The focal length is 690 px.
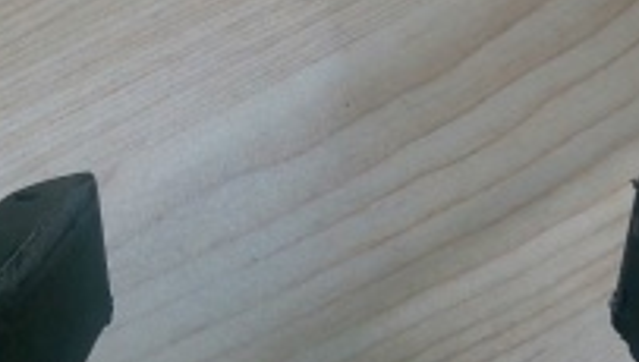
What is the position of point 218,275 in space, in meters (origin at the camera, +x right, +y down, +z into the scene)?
(-0.022, 0.021, 0.150)

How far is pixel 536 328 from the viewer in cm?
14.5

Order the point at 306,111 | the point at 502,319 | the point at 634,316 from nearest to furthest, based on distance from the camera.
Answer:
the point at 634,316 → the point at 502,319 → the point at 306,111

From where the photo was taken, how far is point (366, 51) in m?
0.173

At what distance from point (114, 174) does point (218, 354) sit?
0.049m

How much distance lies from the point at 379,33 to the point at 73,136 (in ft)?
0.259

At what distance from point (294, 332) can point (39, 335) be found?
72 mm

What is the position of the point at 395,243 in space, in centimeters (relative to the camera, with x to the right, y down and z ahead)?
(1.7, 1.4, 15.3)

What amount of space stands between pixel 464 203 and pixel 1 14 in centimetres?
12.6

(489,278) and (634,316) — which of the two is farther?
(489,278)

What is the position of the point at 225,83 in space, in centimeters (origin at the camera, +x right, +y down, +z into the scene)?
(-2.3, -2.4, 17.0)

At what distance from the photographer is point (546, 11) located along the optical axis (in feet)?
0.581

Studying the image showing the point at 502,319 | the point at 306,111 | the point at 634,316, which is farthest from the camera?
the point at 306,111

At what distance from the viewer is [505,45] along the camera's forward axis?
0.173 metres

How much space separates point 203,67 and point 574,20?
0.309ft

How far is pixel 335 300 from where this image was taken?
0.148 meters

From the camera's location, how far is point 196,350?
0.144 metres

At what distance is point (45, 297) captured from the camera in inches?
3.25

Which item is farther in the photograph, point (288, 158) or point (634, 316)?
point (288, 158)

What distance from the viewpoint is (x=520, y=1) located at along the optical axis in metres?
0.178

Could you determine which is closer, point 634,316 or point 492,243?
point 634,316

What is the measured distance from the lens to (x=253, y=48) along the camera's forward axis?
173mm

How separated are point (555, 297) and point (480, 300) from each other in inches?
0.65
